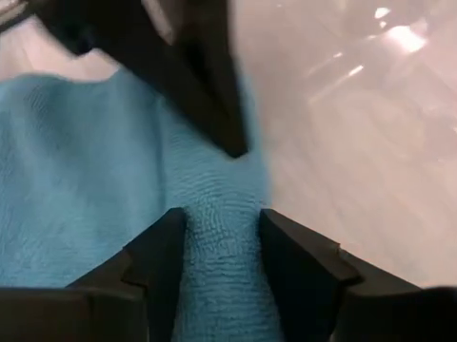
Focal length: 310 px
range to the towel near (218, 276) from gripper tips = 0.018 m
